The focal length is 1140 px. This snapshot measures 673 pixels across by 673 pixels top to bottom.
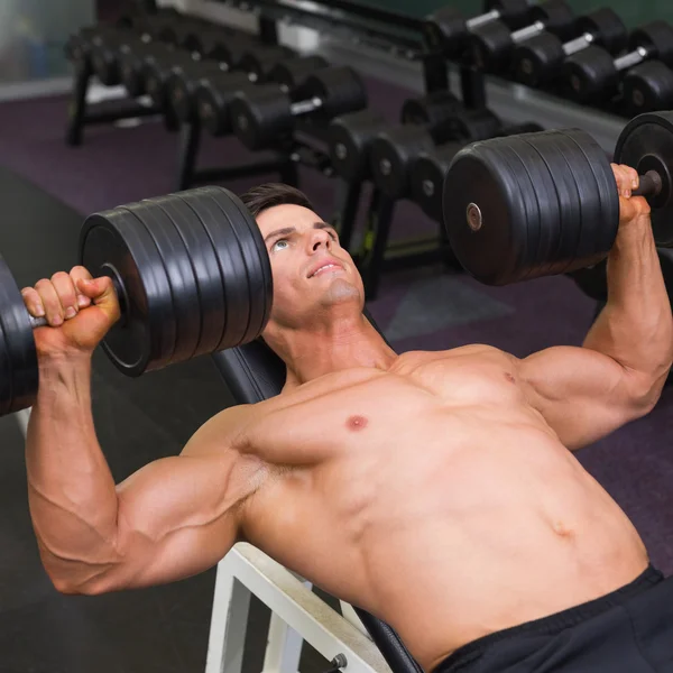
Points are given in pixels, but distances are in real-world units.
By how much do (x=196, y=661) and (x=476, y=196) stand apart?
1033 millimetres

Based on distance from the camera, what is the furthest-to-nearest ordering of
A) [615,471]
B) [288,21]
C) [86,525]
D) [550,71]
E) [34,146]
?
[34,146] → [288,21] → [550,71] → [615,471] → [86,525]

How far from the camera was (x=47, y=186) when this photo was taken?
4629mm

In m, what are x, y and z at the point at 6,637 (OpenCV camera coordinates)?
(-0.63, 0.58, 2.19)

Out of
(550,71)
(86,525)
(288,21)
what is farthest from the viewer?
(288,21)

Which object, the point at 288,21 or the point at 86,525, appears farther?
the point at 288,21

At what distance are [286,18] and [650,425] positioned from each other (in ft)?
7.53

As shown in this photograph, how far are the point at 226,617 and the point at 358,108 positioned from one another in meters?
2.28

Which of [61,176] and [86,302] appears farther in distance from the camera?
[61,176]

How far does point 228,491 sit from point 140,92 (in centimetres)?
323

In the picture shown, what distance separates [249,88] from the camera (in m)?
3.71

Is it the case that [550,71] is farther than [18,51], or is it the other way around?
[18,51]

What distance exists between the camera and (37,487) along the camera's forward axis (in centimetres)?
135

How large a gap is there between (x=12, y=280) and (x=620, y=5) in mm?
4019

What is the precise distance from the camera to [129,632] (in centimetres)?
221

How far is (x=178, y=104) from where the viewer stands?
407 cm

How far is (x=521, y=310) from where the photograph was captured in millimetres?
3518

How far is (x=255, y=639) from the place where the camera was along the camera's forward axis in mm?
2193

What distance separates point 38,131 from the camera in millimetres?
5336

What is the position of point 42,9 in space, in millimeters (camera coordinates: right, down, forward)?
(-1471, -1634, 5695)

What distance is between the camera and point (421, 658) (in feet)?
4.59

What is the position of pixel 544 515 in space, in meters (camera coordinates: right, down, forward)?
(0.26, 0.23, 1.44)

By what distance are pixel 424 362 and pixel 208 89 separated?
2.38m
